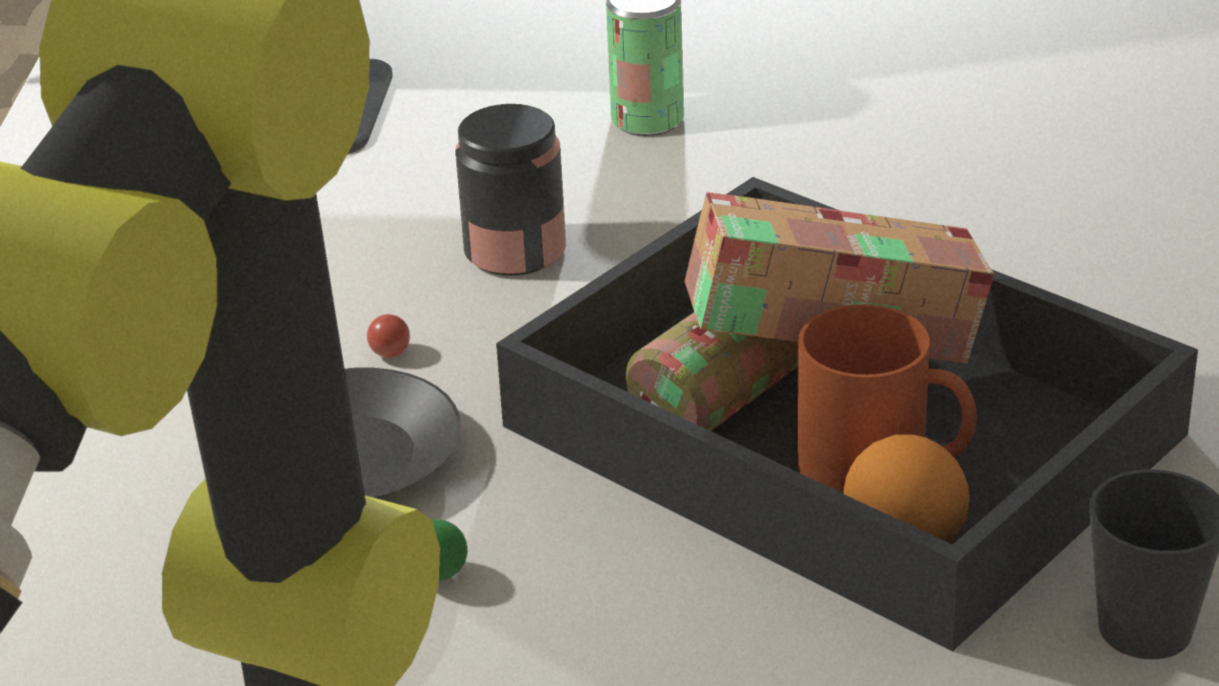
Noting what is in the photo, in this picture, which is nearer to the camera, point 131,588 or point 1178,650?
point 1178,650

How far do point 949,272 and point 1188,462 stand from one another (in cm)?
21.9

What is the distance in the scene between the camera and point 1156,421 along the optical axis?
1.665 m

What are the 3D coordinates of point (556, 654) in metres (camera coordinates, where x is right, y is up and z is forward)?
(-0.035, -0.203, 1.550)

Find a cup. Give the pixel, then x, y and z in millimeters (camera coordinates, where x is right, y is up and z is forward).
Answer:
(1146,581), at (334, -148, 1477)

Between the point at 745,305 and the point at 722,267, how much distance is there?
0.035 metres

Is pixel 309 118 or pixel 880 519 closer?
pixel 309 118

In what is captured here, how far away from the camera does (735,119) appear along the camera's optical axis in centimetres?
213.5

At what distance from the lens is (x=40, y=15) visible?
4.351 metres

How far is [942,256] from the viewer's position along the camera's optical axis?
168.9 centimetres

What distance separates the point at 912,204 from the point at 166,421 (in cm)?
65.2

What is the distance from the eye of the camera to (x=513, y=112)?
191.3 centimetres

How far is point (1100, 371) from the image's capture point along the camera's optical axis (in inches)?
68.16

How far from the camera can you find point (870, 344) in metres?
1.689

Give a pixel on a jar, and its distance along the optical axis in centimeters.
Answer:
(510,189), 188.0 centimeters

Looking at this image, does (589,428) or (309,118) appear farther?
(589,428)

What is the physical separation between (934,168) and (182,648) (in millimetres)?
820

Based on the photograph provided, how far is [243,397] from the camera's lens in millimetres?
1191

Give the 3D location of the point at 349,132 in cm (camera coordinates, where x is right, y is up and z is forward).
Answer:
(-12.5, 10.1, 114.5)
